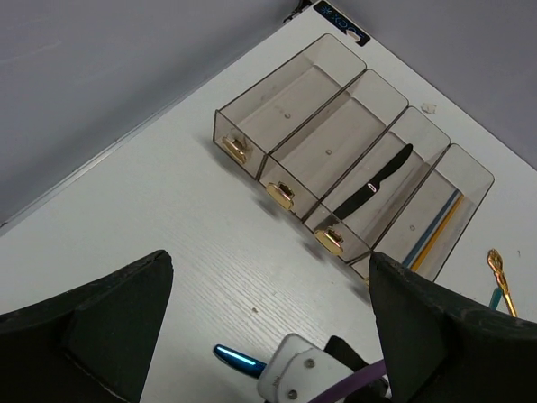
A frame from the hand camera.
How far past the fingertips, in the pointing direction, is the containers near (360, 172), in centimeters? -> About 29.1 cm.
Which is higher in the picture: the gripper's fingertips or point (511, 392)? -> The gripper's fingertips.
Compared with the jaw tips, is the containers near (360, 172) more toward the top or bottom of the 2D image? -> Top.
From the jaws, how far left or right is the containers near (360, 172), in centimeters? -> Right by 11.6 cm.
